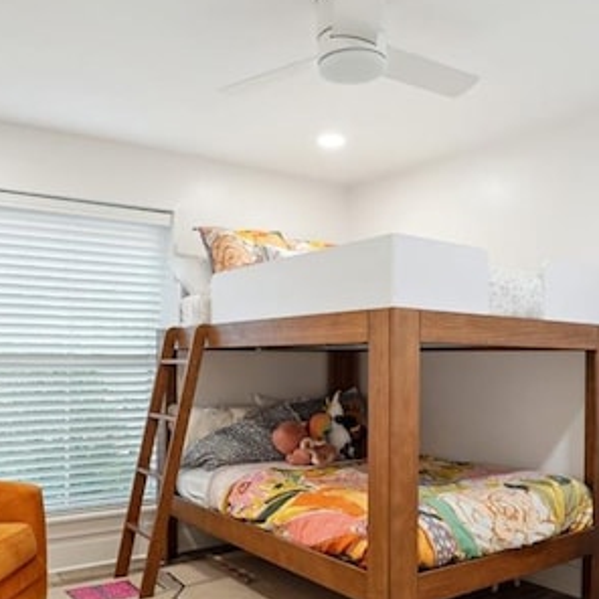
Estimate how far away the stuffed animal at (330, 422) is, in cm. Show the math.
Edges: (328, 398), (340, 453)
Physical span ≈ 35.0 cm
Span in pixels = sqrt((340 - 328)^2 + (453 - 398)^2) = 56 px
Focal length ≈ 670 px
Depth = focal length * physical span / span in pixels = 670 * 35.0 / 56 = 418.8 cm
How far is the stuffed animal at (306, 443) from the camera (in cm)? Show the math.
Edges: (278, 424), (325, 464)
Physical span ≈ 36.4 cm
Span in pixels = sqrt((325 - 278)^2 + (464 - 424)^2) = 62 px
Depth = focal length * physical span / span in pixels = 670 * 36.4 / 62 = 393.4 cm
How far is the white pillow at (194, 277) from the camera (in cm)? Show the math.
Edges: (183, 254), (183, 296)
Physical span ≈ 26.0 cm
Span in pixels = 296 - 254 = 42 px
Depth = focal length * physical span / span in pixels = 670 * 26.0 / 42 = 414.8 cm
